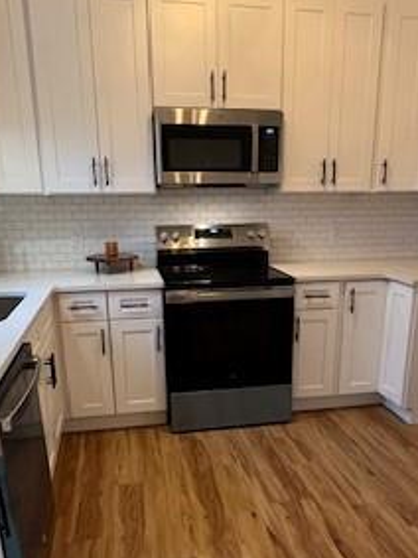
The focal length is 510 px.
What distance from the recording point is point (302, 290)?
3.13 meters

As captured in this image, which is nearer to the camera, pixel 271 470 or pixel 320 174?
pixel 271 470

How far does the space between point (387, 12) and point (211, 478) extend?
2.92 meters

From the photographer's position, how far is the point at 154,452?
278cm

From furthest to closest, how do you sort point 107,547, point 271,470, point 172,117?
1. point 172,117
2. point 271,470
3. point 107,547

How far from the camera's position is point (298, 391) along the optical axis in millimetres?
3204

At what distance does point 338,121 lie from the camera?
3.37m

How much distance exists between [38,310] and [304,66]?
2165 mm

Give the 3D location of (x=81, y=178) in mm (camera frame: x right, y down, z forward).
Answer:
(-729, -540, 3128)

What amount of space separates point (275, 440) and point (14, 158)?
2.18m

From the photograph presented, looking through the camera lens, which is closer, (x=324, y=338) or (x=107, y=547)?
(x=107, y=547)

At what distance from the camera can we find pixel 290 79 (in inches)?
129

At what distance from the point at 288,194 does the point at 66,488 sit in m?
2.37

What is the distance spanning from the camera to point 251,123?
3.20 m

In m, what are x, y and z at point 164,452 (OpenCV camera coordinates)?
(-0.25, 1.00, 2.78)

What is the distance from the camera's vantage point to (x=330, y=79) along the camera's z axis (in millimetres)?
3332

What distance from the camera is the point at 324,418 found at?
3187 millimetres

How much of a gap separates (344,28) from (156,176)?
1425mm

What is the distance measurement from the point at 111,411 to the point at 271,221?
1689 mm

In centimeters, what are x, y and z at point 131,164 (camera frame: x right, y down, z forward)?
(-45, -63, 317)

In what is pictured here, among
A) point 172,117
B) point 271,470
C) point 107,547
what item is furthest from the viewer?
point 172,117

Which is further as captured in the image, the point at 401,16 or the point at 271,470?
the point at 401,16

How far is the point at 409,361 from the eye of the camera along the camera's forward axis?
303 centimetres
